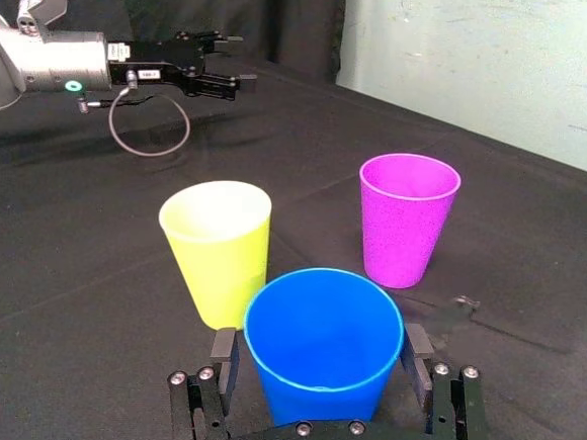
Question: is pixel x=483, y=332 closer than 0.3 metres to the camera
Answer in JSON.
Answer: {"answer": true}

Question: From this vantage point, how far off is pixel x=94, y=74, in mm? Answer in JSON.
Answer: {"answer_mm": 395}

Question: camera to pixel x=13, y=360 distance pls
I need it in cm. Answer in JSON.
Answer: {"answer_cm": 24.1}

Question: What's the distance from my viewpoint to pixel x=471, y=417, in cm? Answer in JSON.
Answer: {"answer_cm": 13.6}

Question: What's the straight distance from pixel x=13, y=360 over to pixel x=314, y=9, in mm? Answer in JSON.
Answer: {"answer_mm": 882}

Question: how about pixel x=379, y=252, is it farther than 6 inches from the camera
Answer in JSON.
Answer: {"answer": true}

